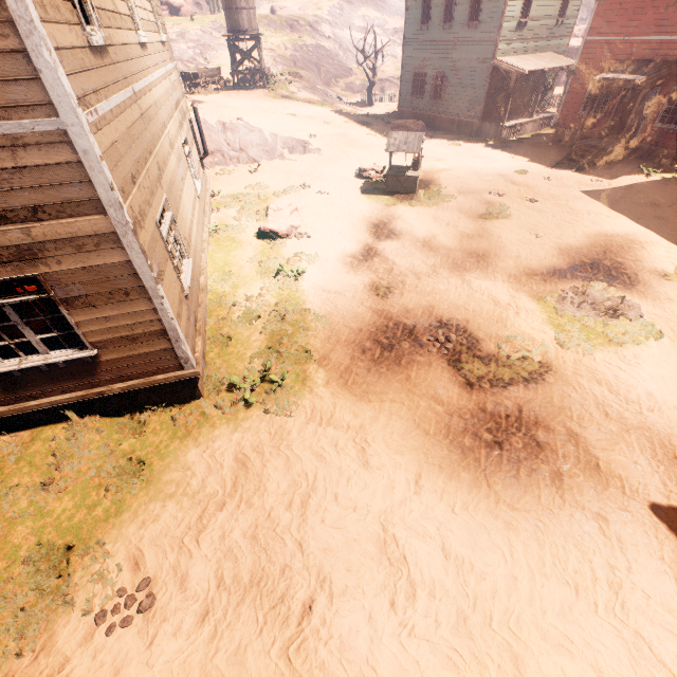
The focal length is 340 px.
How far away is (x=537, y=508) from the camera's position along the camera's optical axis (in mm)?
5340

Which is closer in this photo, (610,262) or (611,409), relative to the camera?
(611,409)

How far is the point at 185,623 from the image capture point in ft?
14.5

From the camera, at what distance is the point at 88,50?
445 centimetres

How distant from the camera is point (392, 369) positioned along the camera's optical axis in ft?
25.0

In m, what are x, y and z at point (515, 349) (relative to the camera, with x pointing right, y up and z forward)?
(4.12, -0.26, 7.86)

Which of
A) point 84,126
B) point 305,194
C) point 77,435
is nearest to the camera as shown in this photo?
point 84,126

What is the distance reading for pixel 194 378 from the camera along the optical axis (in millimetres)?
6734

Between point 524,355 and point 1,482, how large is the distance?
10140 mm

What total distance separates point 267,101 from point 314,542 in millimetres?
32040

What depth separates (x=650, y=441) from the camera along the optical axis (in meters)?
6.13

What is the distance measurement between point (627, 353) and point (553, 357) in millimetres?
1685

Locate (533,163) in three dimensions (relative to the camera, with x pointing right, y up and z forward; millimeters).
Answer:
(10504, 9423, 18219)

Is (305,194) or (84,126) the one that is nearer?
(84,126)

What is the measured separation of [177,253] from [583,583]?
29.1ft

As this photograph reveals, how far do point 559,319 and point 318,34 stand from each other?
53.5m

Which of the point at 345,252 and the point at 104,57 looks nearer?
the point at 104,57

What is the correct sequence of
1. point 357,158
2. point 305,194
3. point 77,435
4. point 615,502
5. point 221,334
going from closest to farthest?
point 615,502 → point 77,435 → point 221,334 → point 305,194 → point 357,158

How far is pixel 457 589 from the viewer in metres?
4.60

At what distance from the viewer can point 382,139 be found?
23.3 m

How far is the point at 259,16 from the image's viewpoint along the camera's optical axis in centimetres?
4319

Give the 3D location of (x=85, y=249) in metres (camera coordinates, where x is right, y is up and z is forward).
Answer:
(-3.44, 1.21, 4.59)

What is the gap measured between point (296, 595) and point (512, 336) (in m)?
6.92
